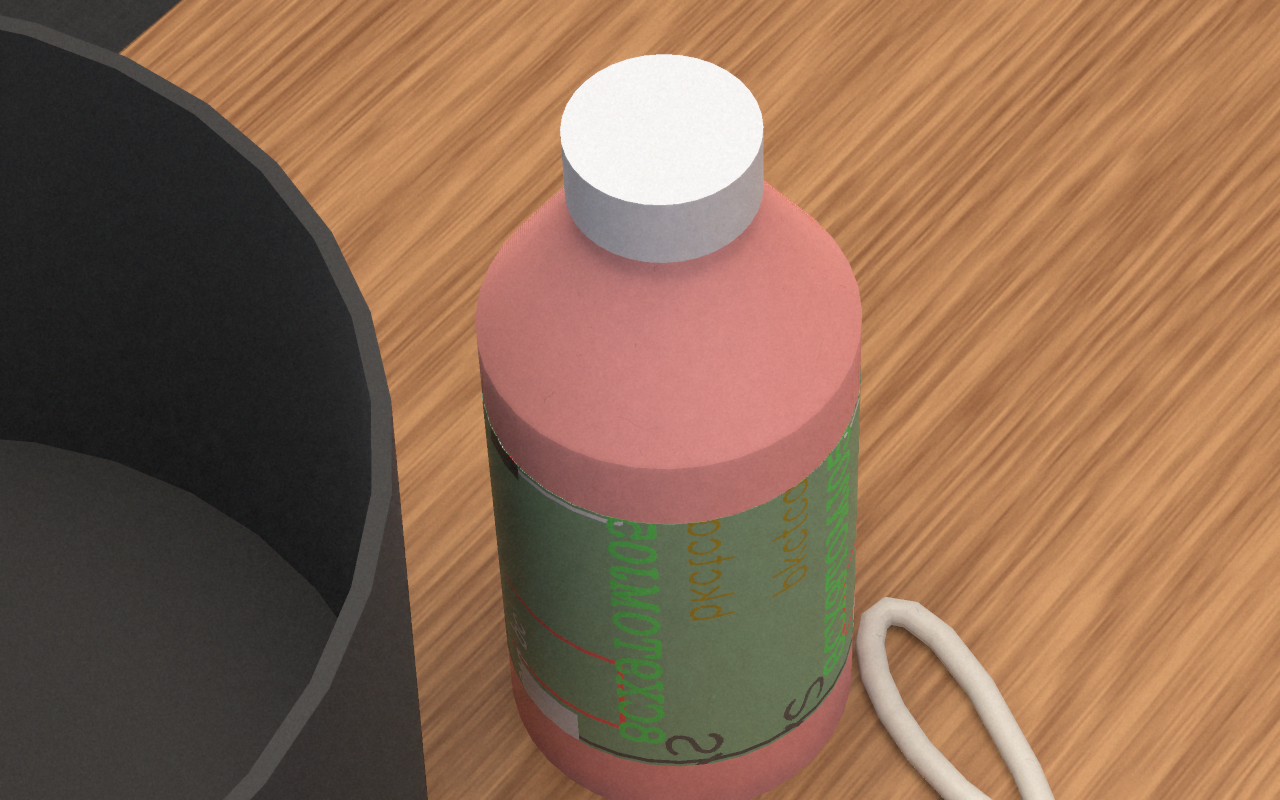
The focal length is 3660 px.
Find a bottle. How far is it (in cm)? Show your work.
Position in the image: (673, 448)
Endpoints: (485, 427), (859, 427)
Size in the image = 859 − 485 = 374 px
Physical size ≈ 5.9 cm
Distance from the camera = focal length × physical size ÷ size in the image = 3660 × 5.9 ÷ 374 = 57.7 cm
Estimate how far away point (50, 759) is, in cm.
63.9
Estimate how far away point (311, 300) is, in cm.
58.1
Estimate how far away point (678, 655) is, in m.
0.595
